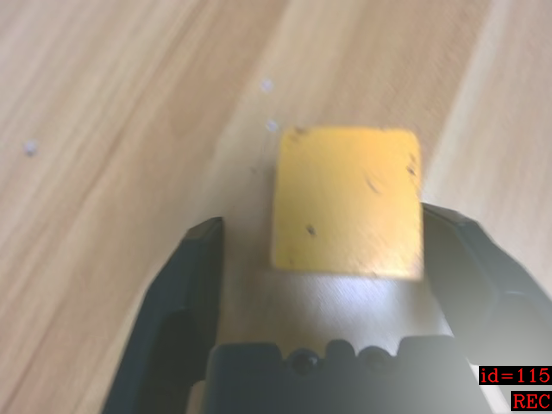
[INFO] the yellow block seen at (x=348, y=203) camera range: 4.0 inches.
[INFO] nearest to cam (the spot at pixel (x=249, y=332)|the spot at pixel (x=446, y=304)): The spot at pixel (x=446, y=304).
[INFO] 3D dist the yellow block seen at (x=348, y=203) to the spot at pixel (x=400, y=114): 2.9 inches.
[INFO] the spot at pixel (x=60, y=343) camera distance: 5.5 inches.
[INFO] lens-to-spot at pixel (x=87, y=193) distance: 6.0 inches.
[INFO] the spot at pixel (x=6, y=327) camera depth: 5.6 inches.
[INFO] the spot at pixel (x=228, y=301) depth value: 5.4 inches.
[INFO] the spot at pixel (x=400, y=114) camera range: 6.0 inches.
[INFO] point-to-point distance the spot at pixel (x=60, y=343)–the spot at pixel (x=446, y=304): 5.8 inches.
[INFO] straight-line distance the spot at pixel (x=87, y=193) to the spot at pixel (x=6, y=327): 2.5 inches.
